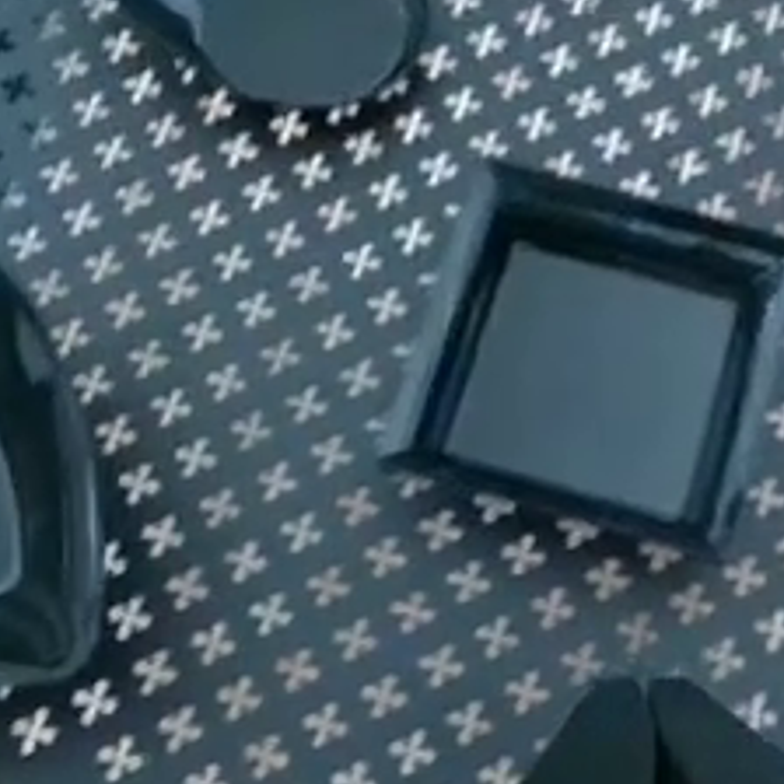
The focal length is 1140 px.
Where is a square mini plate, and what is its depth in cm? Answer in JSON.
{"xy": [582, 407], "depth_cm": 20.6}
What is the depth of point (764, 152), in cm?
23.2
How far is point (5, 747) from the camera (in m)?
0.196
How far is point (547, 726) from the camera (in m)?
0.201
